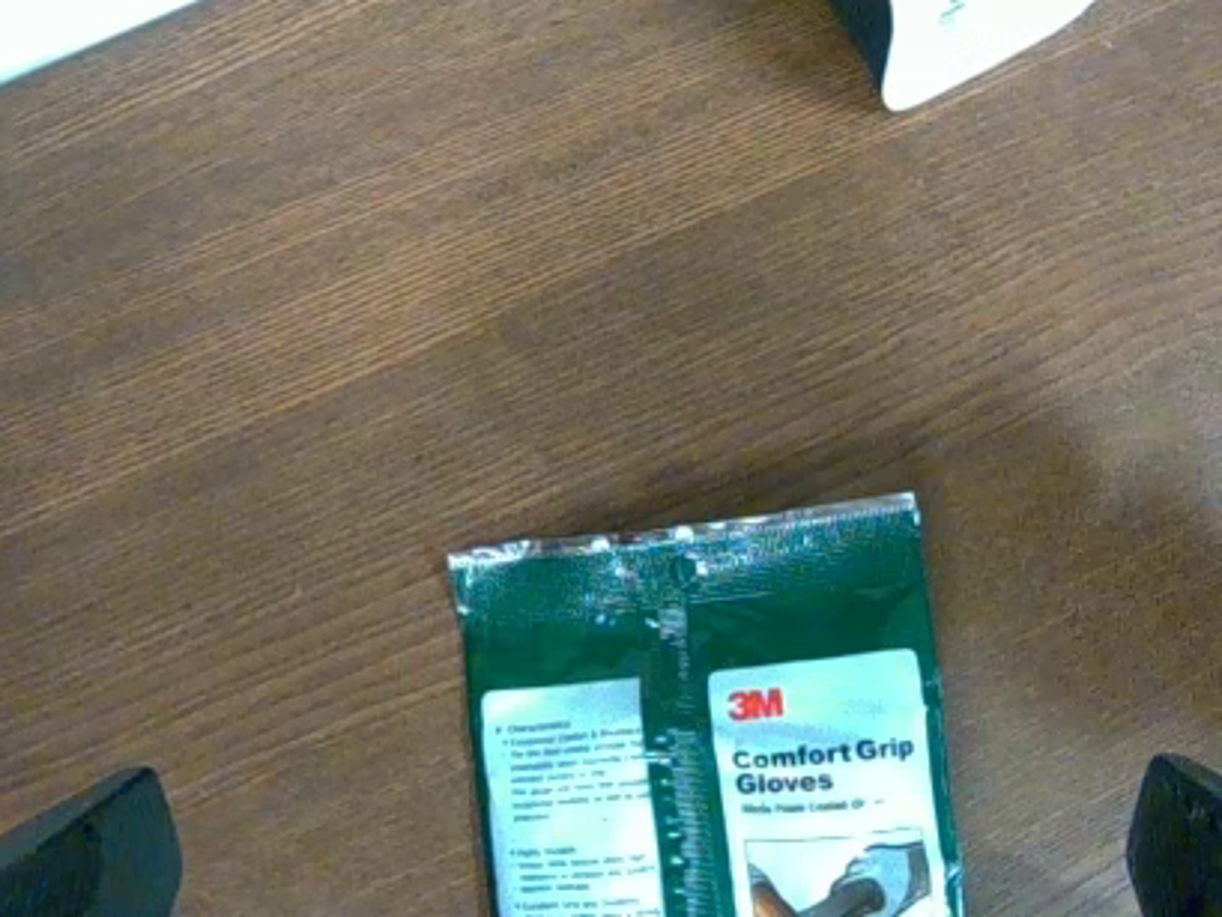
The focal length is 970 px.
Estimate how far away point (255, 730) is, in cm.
30.0
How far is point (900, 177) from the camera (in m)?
0.33
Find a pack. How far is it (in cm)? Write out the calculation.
Pixel: (706, 691)
Opposite edges: (481, 806), (944, 750)
Span in the image = √((944 − 481)² + (806 − 750)²) = 466 px
Actual span ≈ 13.3 cm
Depth = focal length × actual span / span in the image = 970 × 13.3 / 466 = 27.7 cm
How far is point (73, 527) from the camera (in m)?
0.31
